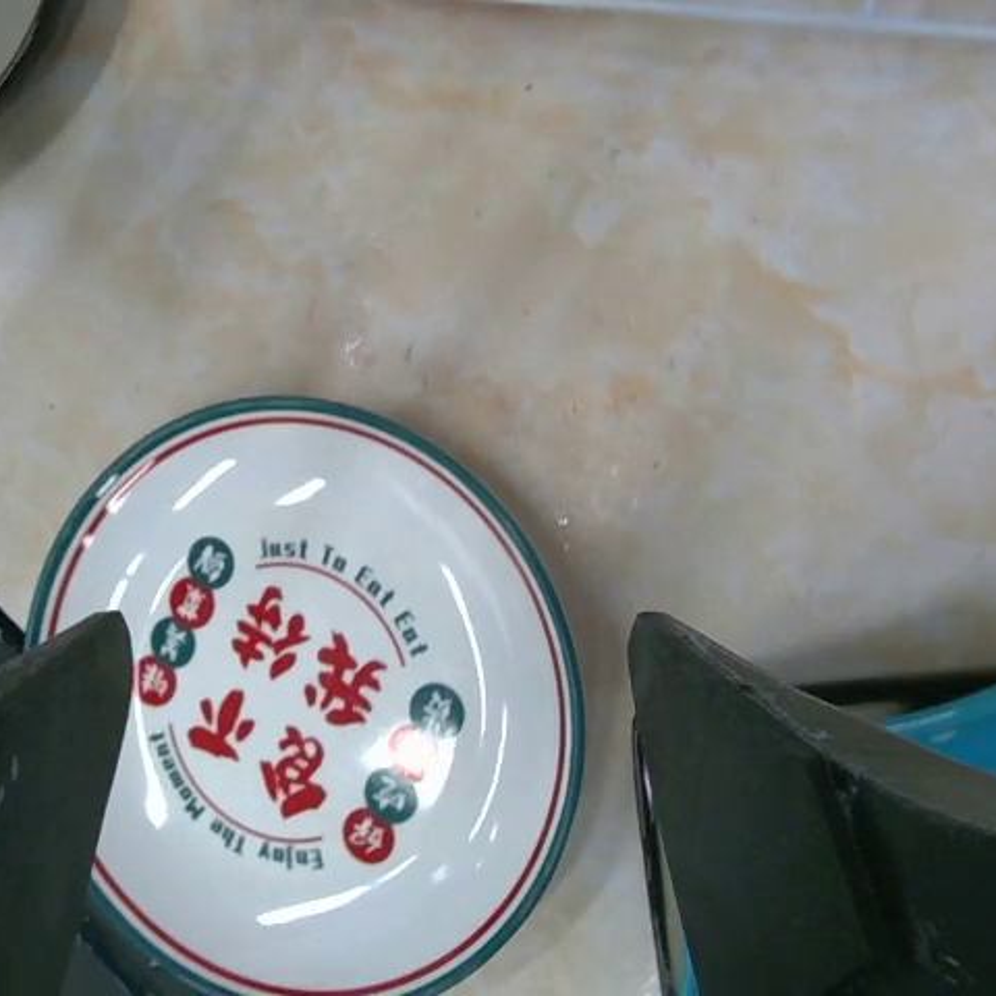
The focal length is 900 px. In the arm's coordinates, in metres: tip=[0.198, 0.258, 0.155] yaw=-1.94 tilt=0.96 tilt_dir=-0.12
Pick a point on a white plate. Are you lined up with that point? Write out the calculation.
White plate: pixel (341, 810)
Spot straight below the gripper: (524, 594)
Error right in the image ~ -0.066 m
Error up in the image ~ -0.074 m
Image right, in the arm's axes = (cos(yaw), sin(yaw)) = (cos(-1.94), sin(-1.94)) = (-0.361, -0.933)
Image up, in the arm's axes = (-sin(yaw), cos(yaw)) = (0.933, -0.361)
Move = error right * image right + error up * image up = -0.066 * (-0.361, -0.933) + (-0.074) * (0.933, -0.361) = (-0.045, 0.088) m
Goal = tip + move = (0.198, 0.258) + (-0.045, 0.088) = (0.153, 0.346) m
Distance to move = sqrt((-0.045)**2 + 0.088**2) = 0.099 m
Lined up (within 0.02 m)? 0.099 >= 0.02, so no
